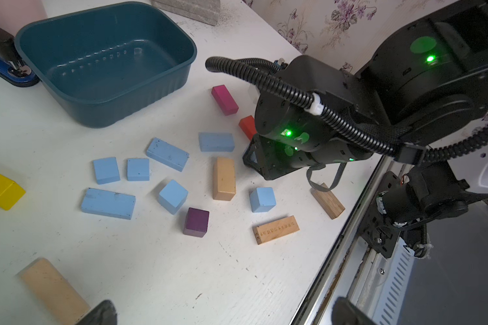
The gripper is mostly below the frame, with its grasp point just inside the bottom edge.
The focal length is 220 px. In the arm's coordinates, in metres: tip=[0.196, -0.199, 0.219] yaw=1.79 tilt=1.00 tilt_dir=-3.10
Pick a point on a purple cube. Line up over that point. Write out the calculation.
Purple cube: pixel (195, 227)
Spot straight below the gripper: (181, 312)
Gap right in the picture ≈ 0.008 m
Gap up in the picture ≈ 0.095 m
Picture right, in the arm's axes = (cos(yaw), sin(yaw)) = (cos(1.79), sin(1.79)) = (-0.217, 0.976)
Picture up, in the arm's axes = (-sin(yaw), cos(yaw)) = (-0.976, -0.217)
Move = gap right × picture right + gap up × picture up = 0.008 × (-0.217, 0.976) + 0.095 × (-0.976, -0.217) = (-0.094, -0.013) m
Goal = tip + move = (0.196, -0.199) + (-0.094, -0.013) = (0.102, -0.212) m
Length of the move = √((-0.094)² + (-0.013)²) = 0.095 m
Lined up already (within 0.02 m)? 0.095 ≥ 0.02, so no
